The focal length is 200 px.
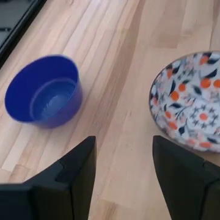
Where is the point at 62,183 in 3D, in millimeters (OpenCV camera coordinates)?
(-14, 22, 59)

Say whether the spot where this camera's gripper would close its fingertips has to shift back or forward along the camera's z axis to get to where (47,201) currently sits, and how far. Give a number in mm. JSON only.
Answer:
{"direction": "back", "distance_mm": 67}

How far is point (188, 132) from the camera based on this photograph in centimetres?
22.9

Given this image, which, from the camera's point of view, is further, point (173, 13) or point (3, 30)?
point (3, 30)

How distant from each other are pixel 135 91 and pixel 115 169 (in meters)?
0.117

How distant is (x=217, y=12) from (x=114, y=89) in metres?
0.217

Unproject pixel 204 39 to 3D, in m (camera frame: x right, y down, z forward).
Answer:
(0.147, -0.110, 0.308)

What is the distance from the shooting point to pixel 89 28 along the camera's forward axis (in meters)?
0.398

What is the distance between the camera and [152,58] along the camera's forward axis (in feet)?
1.035

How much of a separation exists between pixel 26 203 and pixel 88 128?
249mm

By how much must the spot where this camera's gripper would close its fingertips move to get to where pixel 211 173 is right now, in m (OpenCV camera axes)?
(0.024, 0.000, -0.045)

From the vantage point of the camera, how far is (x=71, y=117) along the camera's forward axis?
0.296m

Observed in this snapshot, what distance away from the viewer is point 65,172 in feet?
0.217

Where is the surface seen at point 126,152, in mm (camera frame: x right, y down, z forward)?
(21, 53, 252)

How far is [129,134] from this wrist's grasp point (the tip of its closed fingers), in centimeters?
15.4

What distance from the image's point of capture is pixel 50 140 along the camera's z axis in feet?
0.951

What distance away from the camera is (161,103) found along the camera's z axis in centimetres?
23.3

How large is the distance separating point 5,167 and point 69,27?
299mm

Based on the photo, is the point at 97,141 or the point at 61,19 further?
the point at 61,19

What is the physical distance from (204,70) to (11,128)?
0.297 m

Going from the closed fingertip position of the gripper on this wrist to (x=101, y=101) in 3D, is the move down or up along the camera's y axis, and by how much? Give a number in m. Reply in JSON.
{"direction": "up", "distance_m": 0.033}

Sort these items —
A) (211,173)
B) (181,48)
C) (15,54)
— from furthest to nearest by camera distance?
1. (15,54)
2. (181,48)
3. (211,173)

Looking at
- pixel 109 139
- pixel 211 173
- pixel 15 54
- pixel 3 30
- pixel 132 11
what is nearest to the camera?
pixel 211 173

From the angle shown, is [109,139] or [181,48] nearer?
[109,139]

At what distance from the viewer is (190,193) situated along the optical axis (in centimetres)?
6.7

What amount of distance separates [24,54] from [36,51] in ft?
0.091

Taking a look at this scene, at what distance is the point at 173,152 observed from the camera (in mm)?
81
